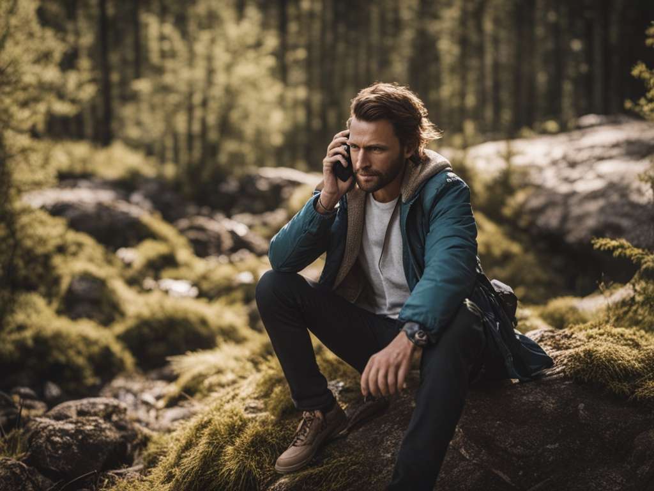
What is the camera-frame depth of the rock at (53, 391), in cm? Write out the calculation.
Edges: (52, 381), (52, 405)
Real size parallel to the image plane ≈ 28.3 cm
Size in pixels = 405 - 381 = 24 px
Focal length ≈ 530 px
Distance from the camera = focal length × real size / size in pixels = 530 × 28.3 / 24 = 625.0 cm
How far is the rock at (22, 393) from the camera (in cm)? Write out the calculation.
Edges: (10, 391), (37, 394)
Real size parallel to the image plane ≈ 31.5 cm
Size in pixels = √((37 - 10)² + (394 - 391)²) = 27 px
Distance from the camera = focal length × real size / size in pixels = 530 × 31.5 / 27 = 618.3 cm
